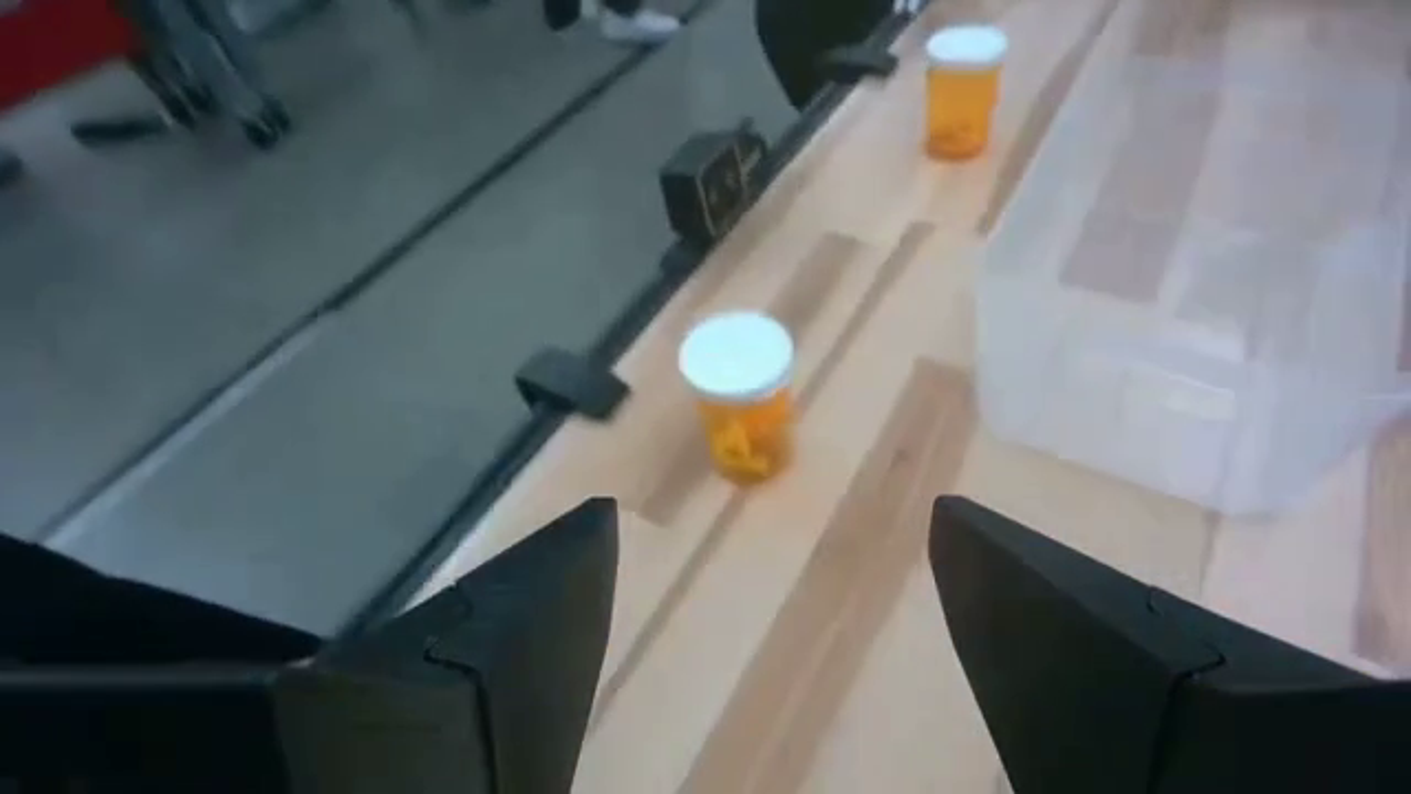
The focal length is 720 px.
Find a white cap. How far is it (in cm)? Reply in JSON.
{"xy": [737, 349], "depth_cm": 27.9}
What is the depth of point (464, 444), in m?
1.475
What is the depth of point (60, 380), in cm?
182.4
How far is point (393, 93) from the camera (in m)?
2.624
